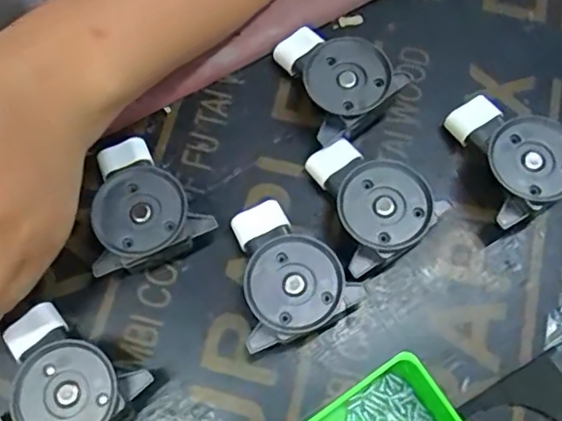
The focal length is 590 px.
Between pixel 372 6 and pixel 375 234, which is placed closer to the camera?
pixel 375 234

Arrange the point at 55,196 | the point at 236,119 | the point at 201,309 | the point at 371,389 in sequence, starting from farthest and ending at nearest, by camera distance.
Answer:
the point at 236,119 → the point at 201,309 → the point at 371,389 → the point at 55,196

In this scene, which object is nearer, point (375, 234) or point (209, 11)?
point (375, 234)

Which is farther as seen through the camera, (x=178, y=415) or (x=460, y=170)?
(x=460, y=170)

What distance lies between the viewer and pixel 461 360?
0.903ft

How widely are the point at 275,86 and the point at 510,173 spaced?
0.13m

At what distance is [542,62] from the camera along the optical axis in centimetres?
32.2

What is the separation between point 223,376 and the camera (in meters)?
0.27

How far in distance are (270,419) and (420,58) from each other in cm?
20.5

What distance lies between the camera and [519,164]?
278 millimetres

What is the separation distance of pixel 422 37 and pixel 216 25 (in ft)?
0.38

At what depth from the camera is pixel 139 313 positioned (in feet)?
0.92

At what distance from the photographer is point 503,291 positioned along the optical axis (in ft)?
0.93

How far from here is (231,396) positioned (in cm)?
27.0

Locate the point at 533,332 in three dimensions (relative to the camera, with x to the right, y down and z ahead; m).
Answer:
(0.118, 0.057, 0.276)

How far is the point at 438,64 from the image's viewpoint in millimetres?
325

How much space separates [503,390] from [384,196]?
10.4cm

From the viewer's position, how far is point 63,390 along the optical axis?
0.24 metres

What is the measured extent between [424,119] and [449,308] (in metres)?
0.10

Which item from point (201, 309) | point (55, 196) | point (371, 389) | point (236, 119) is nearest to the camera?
point (55, 196)

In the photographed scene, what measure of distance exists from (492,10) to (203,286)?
22.3 cm

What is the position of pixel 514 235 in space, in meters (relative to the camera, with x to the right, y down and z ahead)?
(0.115, 0.012, 0.291)

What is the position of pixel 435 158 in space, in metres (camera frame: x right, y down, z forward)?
(0.080, -0.027, 0.306)
